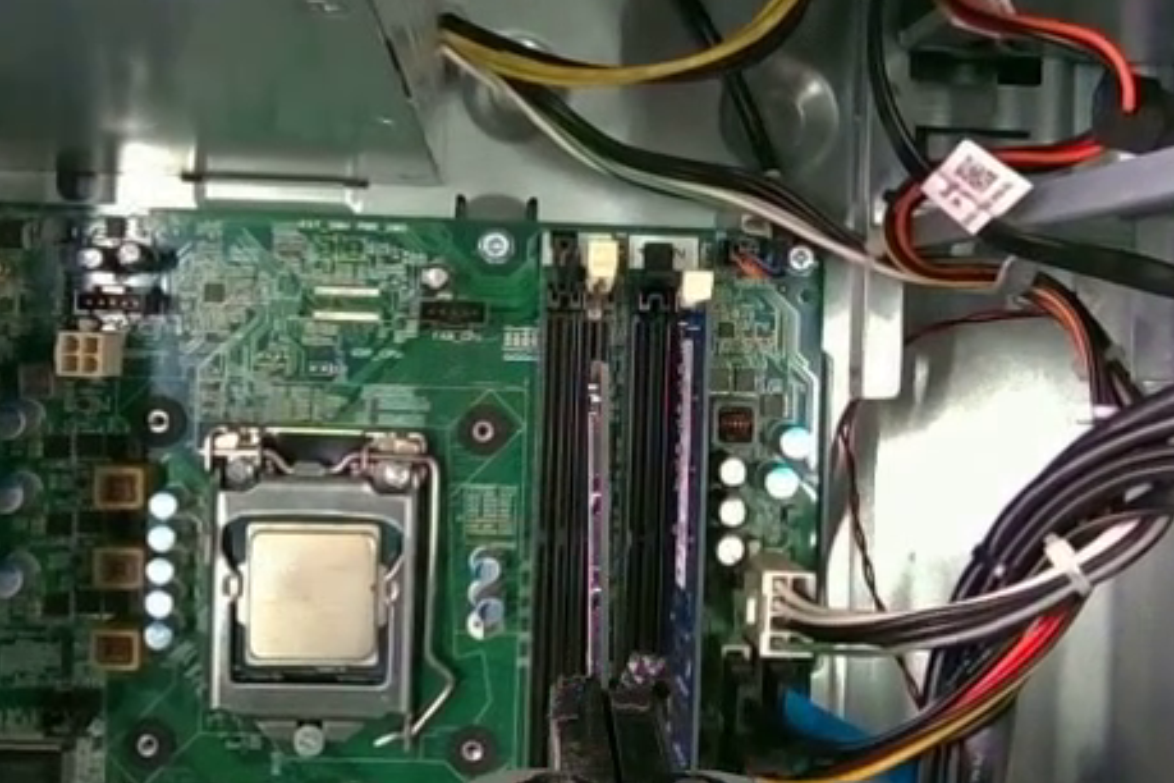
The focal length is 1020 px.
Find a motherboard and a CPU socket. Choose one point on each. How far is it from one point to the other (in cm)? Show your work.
Motherboard: pixel (208, 525), depth ≈ 23.3 cm
CPU socket: pixel (323, 515), depth ≈ 23.1 cm
Difference across the image ≈ 2.7 cm
Depth difference = 23.3 - 23.1 = 0.2 cm
Distance = √(difference across the image² + depth difference²) = √(2.7² + 0.2²) = 2.7 cm
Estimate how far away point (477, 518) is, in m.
0.24
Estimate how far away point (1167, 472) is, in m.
0.18
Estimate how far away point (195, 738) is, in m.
0.23
